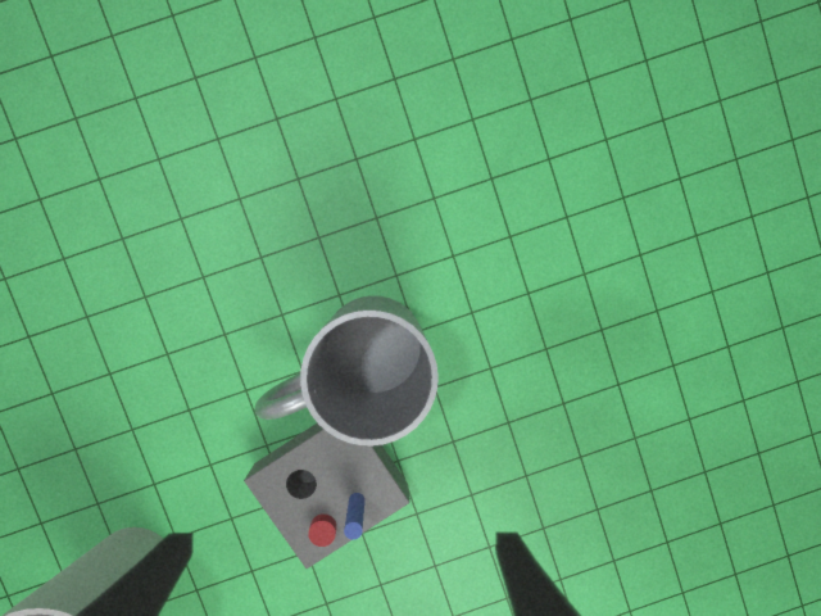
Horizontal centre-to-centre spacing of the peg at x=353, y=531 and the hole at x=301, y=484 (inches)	1.4
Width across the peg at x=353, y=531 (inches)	0.4
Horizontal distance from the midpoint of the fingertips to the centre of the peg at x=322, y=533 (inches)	4.1
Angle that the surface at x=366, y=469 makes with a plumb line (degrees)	90
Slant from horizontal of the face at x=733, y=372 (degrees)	0
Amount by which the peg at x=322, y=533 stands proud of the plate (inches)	0.4
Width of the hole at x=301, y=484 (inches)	0.8
